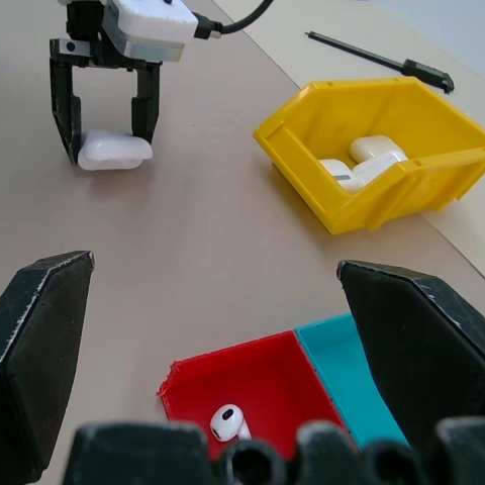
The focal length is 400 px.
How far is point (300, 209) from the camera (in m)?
0.349
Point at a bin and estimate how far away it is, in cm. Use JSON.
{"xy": [445, 177], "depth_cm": 33.8}
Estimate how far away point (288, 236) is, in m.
0.324
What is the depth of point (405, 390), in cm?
7.4
